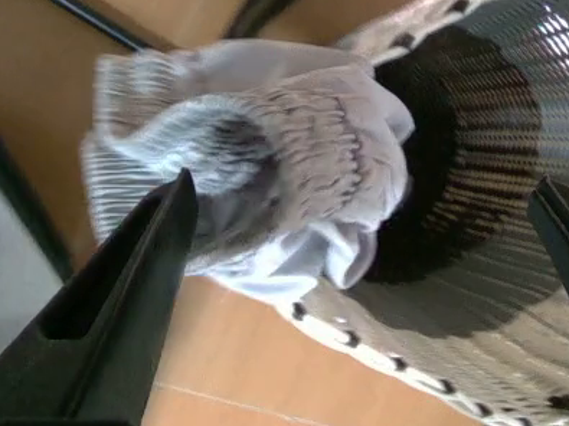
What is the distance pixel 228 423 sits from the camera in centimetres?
71.0

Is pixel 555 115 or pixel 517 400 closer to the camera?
pixel 517 400

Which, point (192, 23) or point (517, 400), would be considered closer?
point (517, 400)

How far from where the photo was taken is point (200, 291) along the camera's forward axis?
0.660 meters

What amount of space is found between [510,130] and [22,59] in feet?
1.930

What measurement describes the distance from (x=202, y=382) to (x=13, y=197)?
0.403 m

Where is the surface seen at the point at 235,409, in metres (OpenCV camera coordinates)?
(-0.072, 0.295, 0.709)

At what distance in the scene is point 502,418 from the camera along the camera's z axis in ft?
0.913

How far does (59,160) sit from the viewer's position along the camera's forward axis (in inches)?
23.17

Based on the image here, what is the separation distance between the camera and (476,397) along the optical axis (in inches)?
11.09

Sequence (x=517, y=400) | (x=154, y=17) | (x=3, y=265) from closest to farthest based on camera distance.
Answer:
(x=517, y=400)
(x=3, y=265)
(x=154, y=17)

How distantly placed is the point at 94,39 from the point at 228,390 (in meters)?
0.506

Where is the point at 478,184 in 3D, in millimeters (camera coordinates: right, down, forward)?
(267, -39, 617)

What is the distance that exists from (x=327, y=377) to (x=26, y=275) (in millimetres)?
481

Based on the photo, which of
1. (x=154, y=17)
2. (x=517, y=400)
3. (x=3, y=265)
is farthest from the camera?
(x=154, y=17)

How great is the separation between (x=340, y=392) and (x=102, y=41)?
607 millimetres

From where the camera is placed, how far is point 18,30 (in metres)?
0.546

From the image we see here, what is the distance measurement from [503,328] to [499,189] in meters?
0.227

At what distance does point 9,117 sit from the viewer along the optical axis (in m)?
0.564

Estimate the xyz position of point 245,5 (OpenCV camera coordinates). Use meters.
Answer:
(-0.046, -0.254, 0.576)

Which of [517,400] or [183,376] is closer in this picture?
[517,400]

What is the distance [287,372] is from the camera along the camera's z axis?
0.721 meters

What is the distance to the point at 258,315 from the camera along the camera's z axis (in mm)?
688
